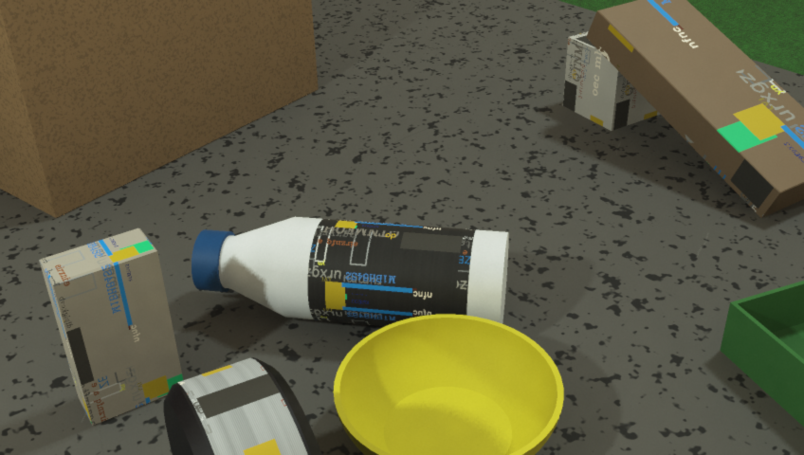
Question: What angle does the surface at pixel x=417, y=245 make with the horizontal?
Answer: 17°

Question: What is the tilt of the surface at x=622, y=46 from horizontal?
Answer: 90°

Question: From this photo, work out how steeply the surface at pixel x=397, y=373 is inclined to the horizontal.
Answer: 48°

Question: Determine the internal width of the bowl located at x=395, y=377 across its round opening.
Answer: 87 mm

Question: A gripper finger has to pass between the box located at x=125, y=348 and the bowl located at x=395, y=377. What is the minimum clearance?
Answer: 74 mm

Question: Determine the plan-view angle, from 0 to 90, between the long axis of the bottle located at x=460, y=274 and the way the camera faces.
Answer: 79°

